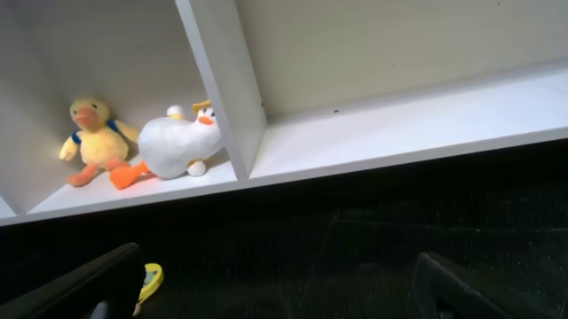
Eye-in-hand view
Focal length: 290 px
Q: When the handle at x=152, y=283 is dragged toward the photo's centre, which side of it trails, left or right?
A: left
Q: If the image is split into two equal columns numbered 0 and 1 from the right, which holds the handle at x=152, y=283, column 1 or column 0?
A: column 1
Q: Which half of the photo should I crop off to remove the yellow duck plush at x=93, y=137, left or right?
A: left
